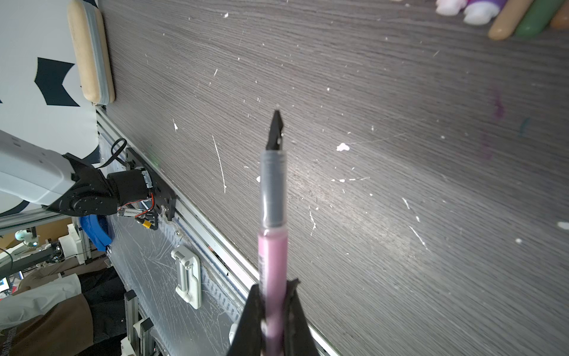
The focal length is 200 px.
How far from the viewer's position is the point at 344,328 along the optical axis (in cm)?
21.4

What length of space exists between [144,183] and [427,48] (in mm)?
454

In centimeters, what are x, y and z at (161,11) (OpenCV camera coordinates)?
(-16.3, -23.2, 29.3)

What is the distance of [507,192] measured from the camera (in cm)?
12.4

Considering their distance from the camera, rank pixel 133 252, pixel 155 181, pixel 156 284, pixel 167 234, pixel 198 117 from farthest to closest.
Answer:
pixel 133 252
pixel 156 284
pixel 167 234
pixel 155 181
pixel 198 117

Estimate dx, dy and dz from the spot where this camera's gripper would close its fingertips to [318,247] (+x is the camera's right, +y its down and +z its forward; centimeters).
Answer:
(4.9, 1.7, 11.9)

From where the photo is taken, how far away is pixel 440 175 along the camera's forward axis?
5.58 inches

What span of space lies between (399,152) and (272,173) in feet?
0.42

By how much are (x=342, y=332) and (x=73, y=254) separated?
53.68 inches

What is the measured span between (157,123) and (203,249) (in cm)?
23.1

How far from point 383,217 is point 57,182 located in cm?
41.4

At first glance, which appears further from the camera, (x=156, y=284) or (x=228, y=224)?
(x=156, y=284)

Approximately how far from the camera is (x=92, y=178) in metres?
0.33

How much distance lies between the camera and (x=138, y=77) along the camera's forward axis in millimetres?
374

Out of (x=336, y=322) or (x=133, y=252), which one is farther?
(x=133, y=252)

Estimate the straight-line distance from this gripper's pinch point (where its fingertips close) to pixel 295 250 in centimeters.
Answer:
14.3

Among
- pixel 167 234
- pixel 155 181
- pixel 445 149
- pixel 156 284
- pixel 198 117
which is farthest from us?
pixel 156 284

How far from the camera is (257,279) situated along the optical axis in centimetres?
28.2

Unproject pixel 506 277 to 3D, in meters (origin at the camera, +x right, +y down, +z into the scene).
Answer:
(0.154, 0.060, 0.132)

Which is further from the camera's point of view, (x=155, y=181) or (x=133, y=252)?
(x=133, y=252)

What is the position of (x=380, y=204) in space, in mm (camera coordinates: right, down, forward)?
(91, 19, 169)

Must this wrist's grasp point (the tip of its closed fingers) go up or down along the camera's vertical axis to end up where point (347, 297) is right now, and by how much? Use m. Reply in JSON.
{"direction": "down", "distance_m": 0.062}

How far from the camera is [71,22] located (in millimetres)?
392

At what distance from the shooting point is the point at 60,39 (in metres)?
0.45

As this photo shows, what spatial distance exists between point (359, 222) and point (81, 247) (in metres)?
1.36

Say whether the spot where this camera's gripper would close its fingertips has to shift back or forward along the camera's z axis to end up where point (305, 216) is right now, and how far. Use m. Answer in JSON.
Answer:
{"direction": "forward", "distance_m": 0.121}

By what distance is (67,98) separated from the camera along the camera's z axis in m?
0.50
